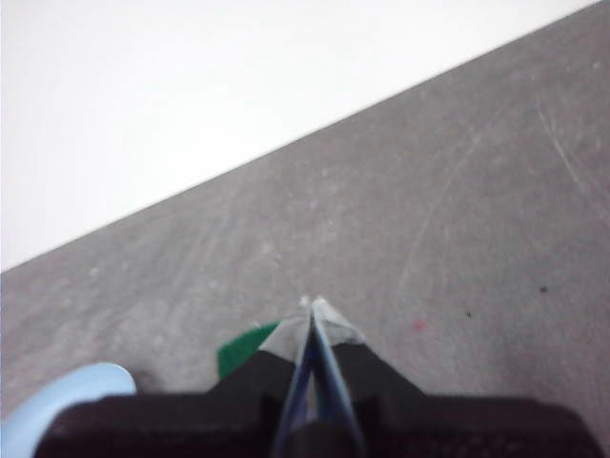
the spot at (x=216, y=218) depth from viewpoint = 669 millimetres
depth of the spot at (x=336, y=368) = 88 millimetres
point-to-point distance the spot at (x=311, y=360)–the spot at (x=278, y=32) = 692 millimetres
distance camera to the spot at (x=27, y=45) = 733 millimetres
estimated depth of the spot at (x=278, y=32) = 708 millimetres
